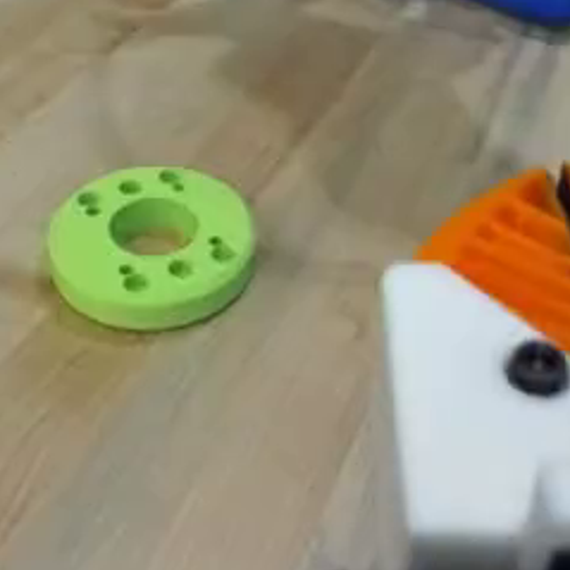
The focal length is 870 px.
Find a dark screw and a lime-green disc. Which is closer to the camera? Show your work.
Dark screw: pixel (537, 363), depth ≈ 11.2 cm
Lime-green disc: pixel (151, 232), depth ≈ 39.5 cm
Comparison: 11.2 < 39.5
Answer: dark screw
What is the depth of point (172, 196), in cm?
39.1
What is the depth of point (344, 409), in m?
0.333
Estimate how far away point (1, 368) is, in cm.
33.1
